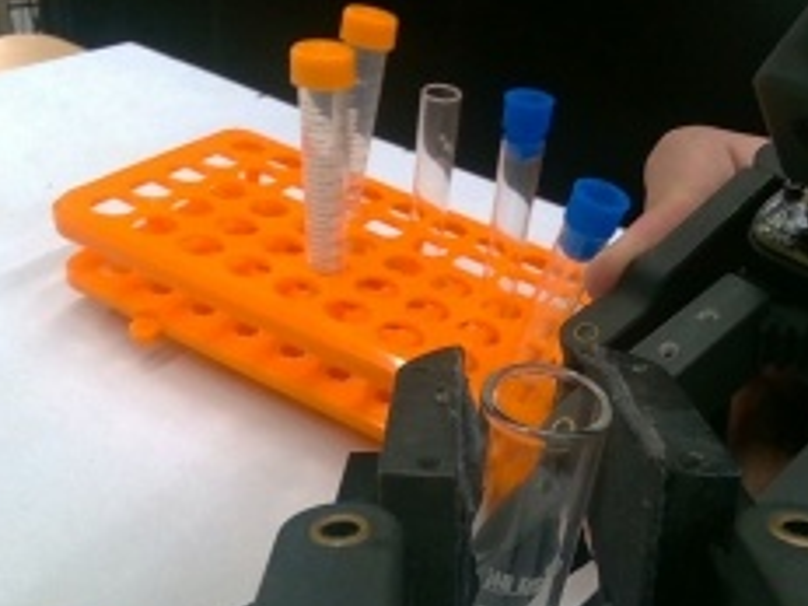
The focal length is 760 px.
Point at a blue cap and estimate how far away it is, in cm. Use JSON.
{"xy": [599, 201], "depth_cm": 21.5}
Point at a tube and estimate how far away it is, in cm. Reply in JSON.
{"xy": [320, 61], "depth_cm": 24.5}
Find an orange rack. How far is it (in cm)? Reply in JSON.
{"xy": [183, 225], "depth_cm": 30.5}
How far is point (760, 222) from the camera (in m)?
0.138
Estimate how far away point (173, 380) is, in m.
0.307
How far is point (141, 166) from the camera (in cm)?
33.5
